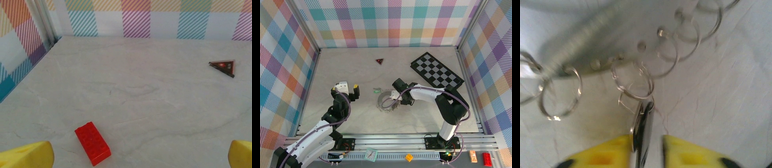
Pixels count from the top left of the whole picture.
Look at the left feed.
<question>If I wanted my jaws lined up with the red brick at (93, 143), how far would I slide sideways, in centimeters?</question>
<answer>left 7.0 cm</answer>
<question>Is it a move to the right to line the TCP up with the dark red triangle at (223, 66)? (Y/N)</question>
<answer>Y</answer>
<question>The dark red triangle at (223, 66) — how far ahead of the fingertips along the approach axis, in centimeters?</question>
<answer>33.4 cm</answer>
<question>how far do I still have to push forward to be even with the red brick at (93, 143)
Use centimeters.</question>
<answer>13.0 cm</answer>
